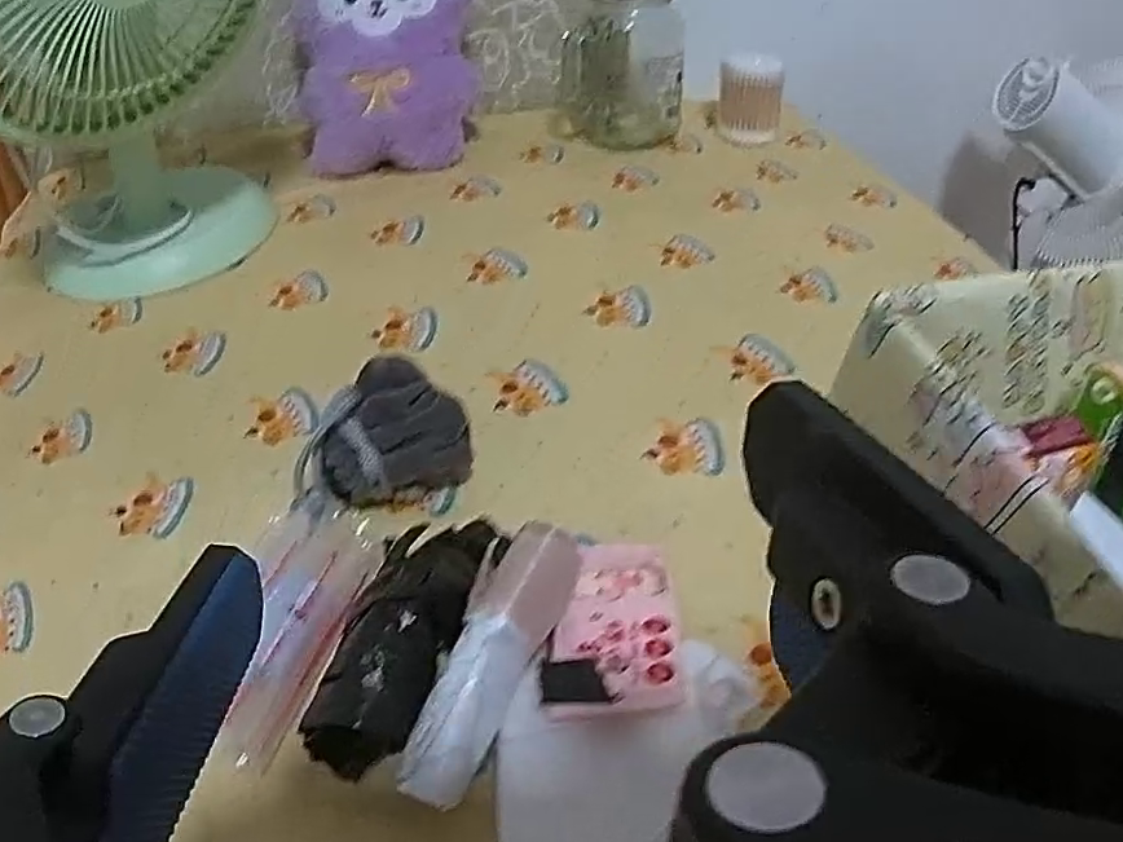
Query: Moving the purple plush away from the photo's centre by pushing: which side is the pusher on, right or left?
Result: Right.
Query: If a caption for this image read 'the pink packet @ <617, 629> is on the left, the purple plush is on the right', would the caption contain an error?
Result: Yes.
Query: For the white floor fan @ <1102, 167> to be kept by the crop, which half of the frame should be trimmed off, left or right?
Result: Left.
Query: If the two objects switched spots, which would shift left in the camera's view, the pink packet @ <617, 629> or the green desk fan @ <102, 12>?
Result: The pink packet.
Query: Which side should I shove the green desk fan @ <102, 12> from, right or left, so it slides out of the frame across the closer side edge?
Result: Right.
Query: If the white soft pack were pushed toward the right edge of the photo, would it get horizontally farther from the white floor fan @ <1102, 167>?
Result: No.
